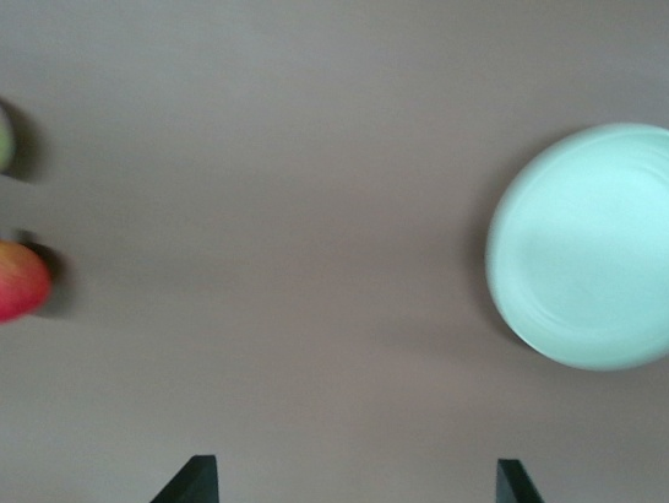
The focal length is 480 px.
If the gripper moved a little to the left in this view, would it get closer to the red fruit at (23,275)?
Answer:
yes
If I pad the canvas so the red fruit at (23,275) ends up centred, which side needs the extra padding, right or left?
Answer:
left
